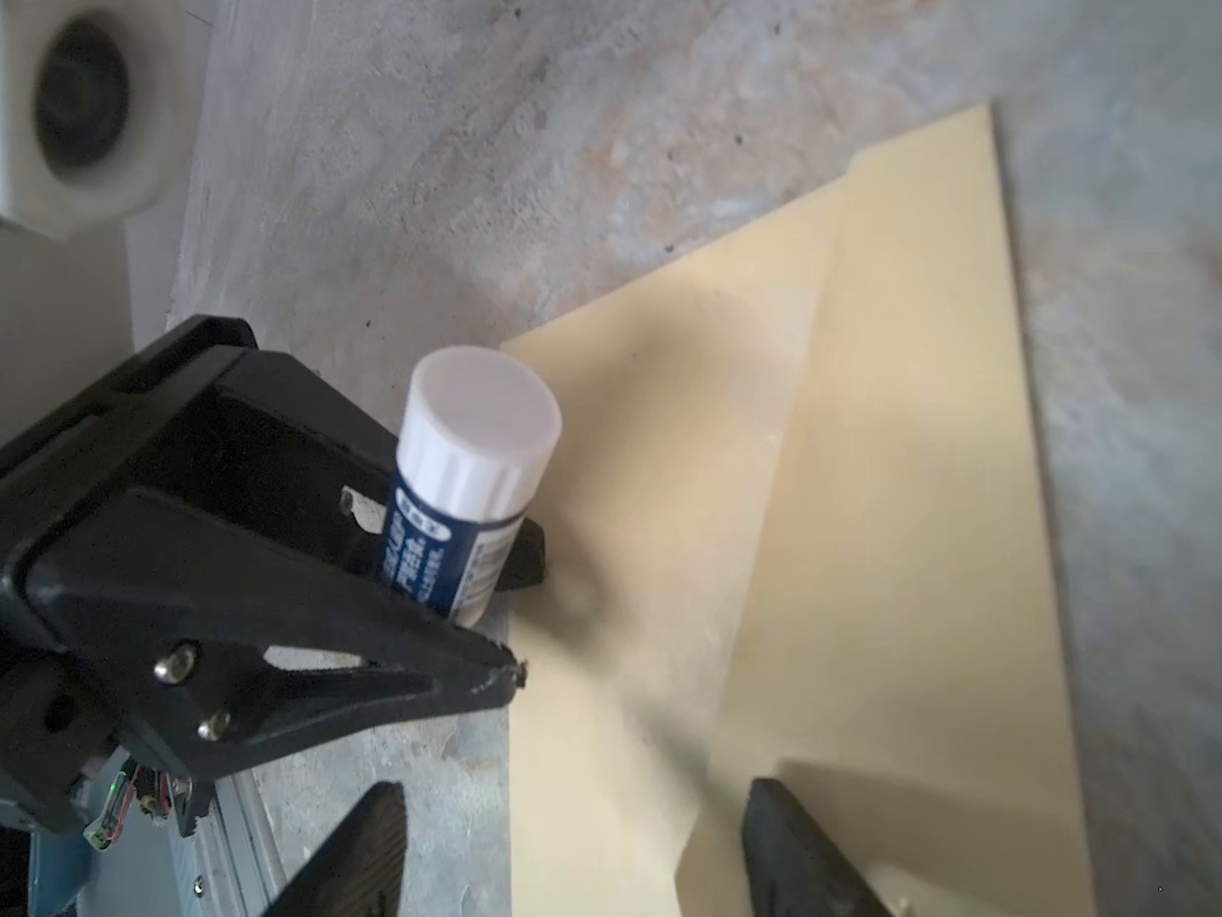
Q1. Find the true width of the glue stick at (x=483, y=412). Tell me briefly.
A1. The glue stick at (x=483, y=412): about 2 centimeters.

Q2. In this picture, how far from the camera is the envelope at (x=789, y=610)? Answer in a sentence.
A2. The camera is 10 centimeters from the envelope at (x=789, y=610).

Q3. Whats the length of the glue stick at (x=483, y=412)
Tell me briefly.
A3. Around 5 centimeters long.

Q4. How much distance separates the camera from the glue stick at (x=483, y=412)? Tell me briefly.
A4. Depth: 9 centimeters.

